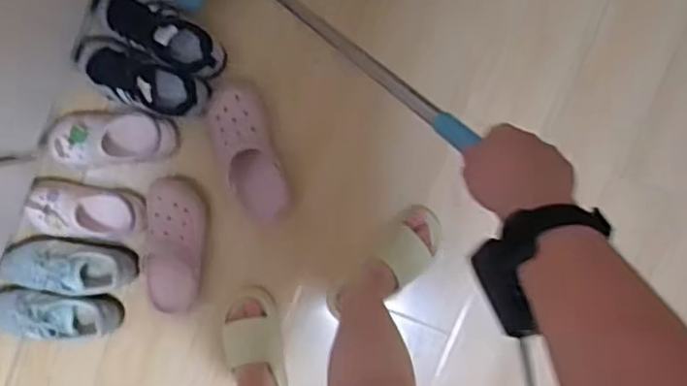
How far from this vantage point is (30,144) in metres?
1.021

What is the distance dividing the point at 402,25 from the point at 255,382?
0.660 meters

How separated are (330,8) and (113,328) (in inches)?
27.66

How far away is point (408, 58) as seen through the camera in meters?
1.113

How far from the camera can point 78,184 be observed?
1163 mm

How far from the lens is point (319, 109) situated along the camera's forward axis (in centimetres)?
112.8

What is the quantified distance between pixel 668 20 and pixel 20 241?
1201 millimetres

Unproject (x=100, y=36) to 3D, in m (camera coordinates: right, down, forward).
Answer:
(-0.412, -0.266, 1.087)

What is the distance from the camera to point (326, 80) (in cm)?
111.1

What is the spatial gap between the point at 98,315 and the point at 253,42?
55.6cm

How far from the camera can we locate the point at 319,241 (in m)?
1.191

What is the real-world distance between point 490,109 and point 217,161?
49.4cm

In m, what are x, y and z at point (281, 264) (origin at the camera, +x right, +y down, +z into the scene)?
(-0.114, 0.132, 1.188)

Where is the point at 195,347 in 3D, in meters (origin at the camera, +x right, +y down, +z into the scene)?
(-0.269, 0.281, 1.163)

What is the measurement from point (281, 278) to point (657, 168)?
0.696 m

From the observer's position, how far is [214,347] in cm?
116.0

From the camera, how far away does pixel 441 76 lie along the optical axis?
1.135 m

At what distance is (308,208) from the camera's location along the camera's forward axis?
1178mm
